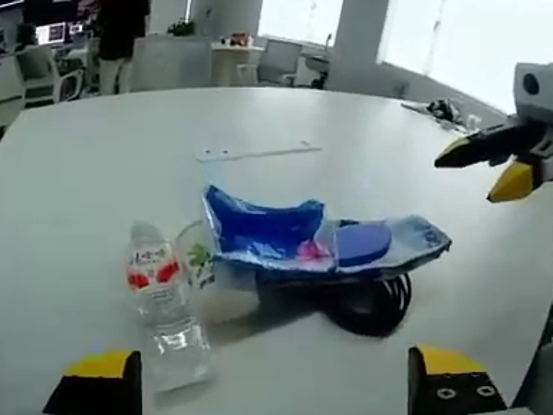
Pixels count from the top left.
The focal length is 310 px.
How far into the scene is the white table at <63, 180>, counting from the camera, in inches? 16.2
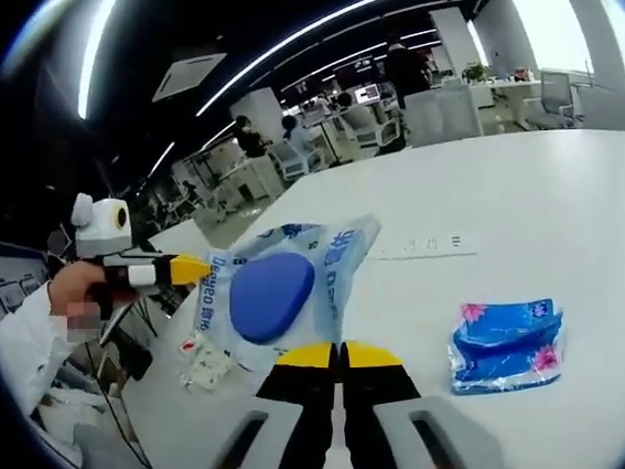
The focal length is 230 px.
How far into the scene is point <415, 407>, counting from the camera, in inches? 1.9
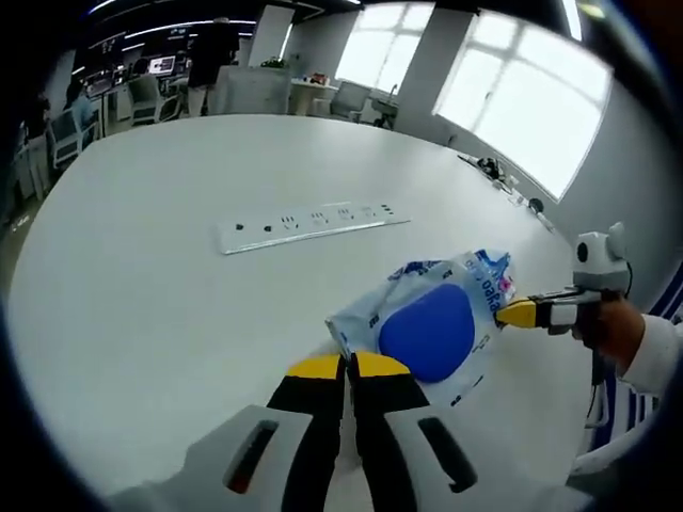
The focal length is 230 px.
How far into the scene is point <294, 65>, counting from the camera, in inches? 150.4
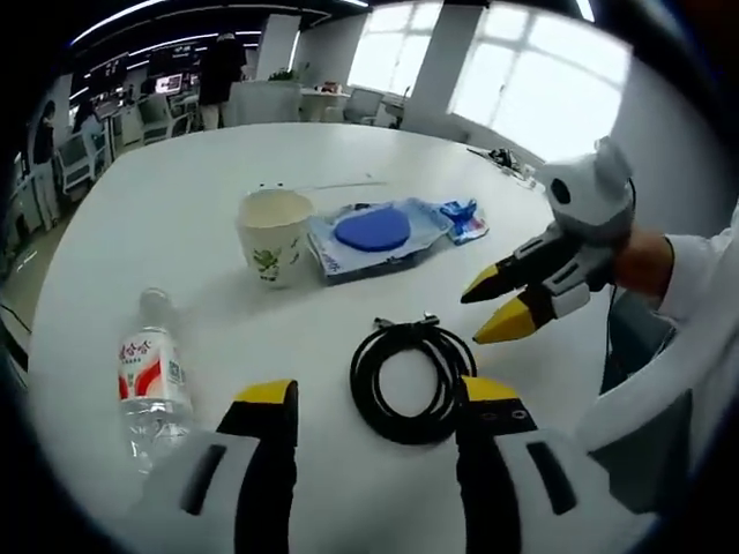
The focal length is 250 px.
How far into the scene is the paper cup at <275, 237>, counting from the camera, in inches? 7.2
